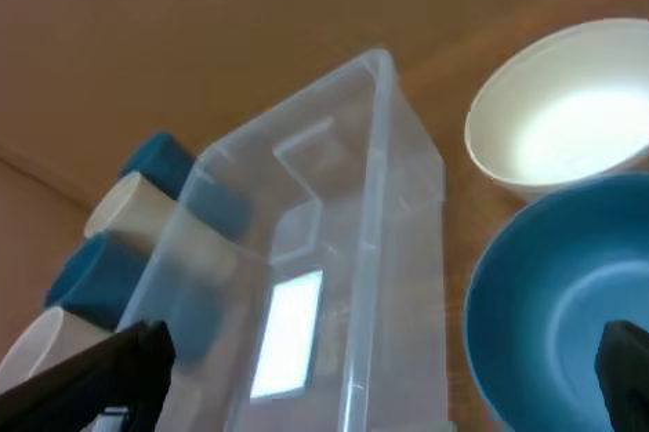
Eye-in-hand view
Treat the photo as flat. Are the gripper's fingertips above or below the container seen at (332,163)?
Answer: below
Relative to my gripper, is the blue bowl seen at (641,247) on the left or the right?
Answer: right
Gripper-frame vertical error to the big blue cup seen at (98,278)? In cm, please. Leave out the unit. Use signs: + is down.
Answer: 20
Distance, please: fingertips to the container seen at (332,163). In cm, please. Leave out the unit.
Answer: 43
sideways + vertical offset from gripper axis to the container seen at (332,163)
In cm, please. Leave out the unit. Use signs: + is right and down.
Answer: -6, 12
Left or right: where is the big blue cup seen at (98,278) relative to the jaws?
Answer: left
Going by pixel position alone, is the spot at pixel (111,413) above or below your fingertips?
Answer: below
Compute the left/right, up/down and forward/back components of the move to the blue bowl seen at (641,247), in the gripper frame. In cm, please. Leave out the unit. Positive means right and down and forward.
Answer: 17, 9, 17
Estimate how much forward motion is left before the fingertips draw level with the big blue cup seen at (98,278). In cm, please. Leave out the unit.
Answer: 29
